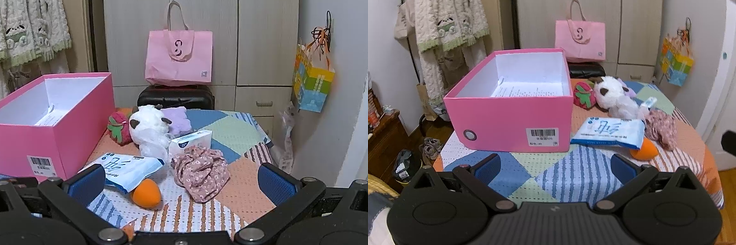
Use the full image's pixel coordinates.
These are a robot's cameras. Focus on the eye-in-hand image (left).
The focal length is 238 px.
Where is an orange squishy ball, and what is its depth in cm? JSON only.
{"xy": [146, 194], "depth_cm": 29.4}
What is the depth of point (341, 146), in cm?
74.4
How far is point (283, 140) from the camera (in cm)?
126.9
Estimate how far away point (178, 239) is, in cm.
5.5
